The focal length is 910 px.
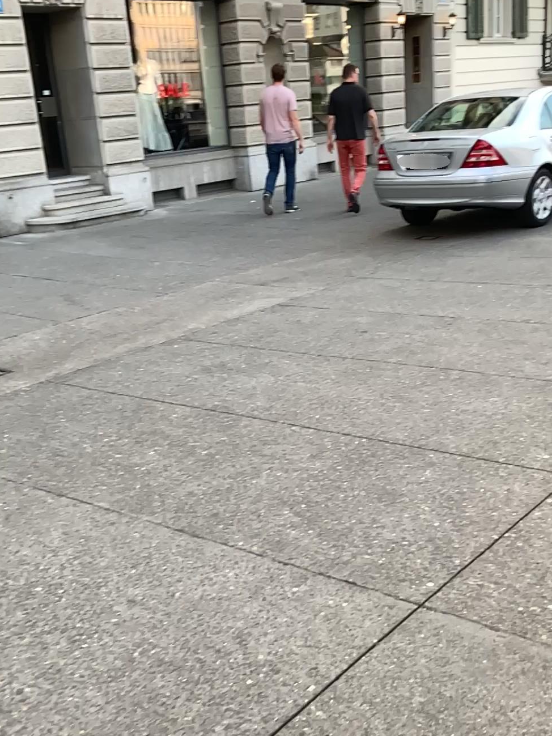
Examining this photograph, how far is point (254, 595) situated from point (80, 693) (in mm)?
645

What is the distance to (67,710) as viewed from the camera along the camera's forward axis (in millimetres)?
2326

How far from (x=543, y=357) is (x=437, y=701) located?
3.07 m

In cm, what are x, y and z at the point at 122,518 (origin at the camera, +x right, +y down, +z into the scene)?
(-59, 58, 346)

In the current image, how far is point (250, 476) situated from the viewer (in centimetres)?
375

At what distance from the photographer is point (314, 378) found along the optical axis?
5005 mm

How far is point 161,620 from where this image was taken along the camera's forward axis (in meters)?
2.72

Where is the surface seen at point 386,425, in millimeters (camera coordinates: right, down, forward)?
(511, 268, 4194)

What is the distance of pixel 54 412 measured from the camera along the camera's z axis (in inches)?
189

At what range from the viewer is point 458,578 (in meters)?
2.78

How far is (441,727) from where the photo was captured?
83.9 inches

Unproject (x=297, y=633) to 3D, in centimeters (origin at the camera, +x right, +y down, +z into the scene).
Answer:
(6, 77, 258)

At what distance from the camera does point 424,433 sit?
13.3 feet

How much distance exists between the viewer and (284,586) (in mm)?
2847
